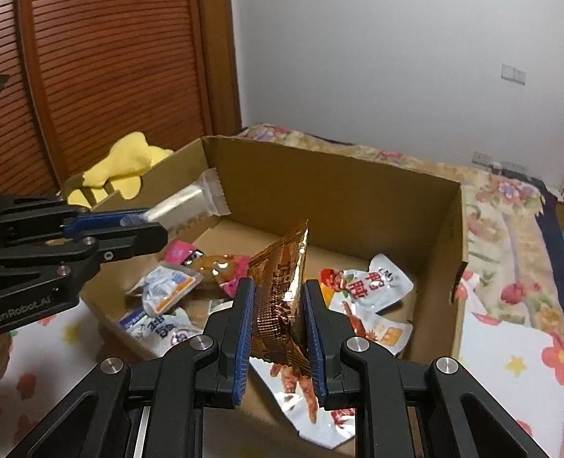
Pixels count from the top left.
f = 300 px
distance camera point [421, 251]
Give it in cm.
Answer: 28.9 centimetres
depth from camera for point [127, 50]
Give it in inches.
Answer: 29.3 inches
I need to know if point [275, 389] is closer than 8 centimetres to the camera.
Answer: No
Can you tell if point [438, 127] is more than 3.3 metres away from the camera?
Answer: No
